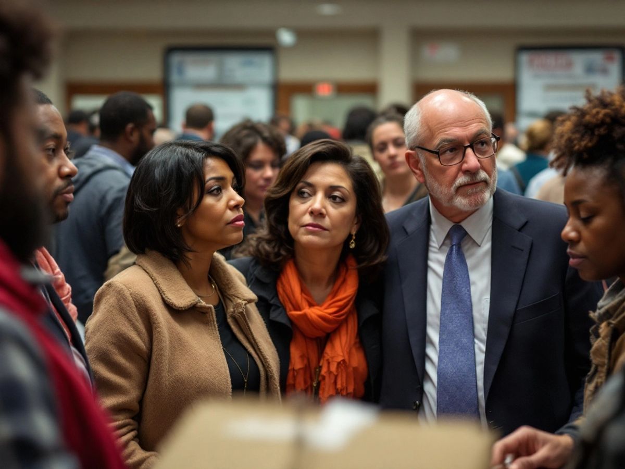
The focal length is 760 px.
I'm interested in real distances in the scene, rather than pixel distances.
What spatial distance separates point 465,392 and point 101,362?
1124 millimetres

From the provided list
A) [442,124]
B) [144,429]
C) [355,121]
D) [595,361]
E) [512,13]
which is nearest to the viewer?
[595,361]

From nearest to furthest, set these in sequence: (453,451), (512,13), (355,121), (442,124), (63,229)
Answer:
(453,451) → (442,124) → (63,229) → (355,121) → (512,13)

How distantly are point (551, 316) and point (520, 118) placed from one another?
10.3 metres

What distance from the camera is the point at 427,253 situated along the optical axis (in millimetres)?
2682

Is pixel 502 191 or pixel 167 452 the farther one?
pixel 502 191

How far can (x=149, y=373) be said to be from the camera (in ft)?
7.34

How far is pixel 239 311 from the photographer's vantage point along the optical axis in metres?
2.51

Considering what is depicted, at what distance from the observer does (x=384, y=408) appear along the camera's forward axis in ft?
8.35

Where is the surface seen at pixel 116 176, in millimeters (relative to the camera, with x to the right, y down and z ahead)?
(-1013, -298, 3934)

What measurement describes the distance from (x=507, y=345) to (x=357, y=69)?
10166mm

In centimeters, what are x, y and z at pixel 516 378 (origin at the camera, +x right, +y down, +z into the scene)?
(65, 45, 241)

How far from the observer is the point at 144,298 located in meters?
2.26

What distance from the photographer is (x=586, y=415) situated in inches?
75.4

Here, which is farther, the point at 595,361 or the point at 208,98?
the point at 208,98

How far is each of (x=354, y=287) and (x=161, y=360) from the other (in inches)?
31.5

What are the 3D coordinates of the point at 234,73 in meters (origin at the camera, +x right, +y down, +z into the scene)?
(-1.25, -2.58, 12.19)

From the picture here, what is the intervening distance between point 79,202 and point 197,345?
180 cm

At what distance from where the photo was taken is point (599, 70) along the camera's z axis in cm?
1191

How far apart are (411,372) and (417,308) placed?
0.22m

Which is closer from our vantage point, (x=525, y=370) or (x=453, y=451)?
(x=453, y=451)

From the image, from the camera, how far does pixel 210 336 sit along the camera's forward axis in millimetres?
2383

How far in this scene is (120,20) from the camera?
11609 millimetres
